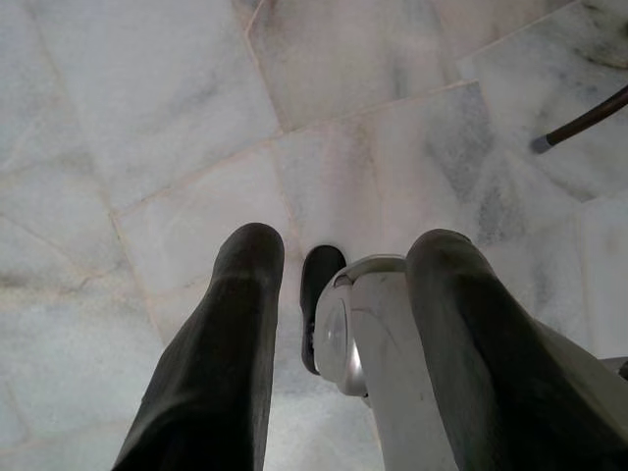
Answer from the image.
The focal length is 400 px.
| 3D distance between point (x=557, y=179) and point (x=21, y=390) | 36.0 inches |
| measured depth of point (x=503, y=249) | 25.8 inches |
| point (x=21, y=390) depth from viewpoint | 23.9 inches |
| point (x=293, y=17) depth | 25.1 inches |
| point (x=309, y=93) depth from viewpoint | 25.0 inches |
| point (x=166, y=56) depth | 24.5 inches |
